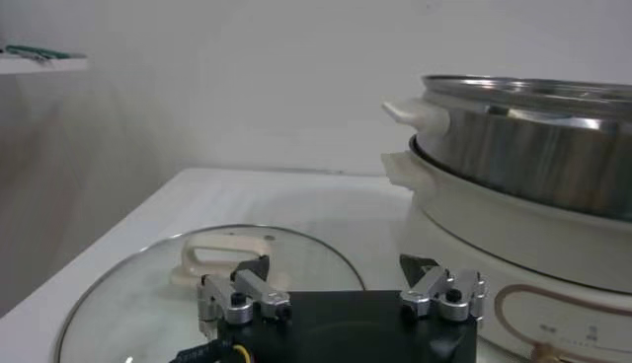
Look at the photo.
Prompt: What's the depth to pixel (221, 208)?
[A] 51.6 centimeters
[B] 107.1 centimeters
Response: [A] 51.6 centimeters

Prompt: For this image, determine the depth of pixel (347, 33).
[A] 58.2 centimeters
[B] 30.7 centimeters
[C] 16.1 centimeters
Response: [A] 58.2 centimeters

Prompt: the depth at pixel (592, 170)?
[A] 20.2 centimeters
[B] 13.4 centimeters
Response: [A] 20.2 centimeters

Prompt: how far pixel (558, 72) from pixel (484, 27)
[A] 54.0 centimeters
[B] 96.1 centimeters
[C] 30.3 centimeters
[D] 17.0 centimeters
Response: [D] 17.0 centimeters

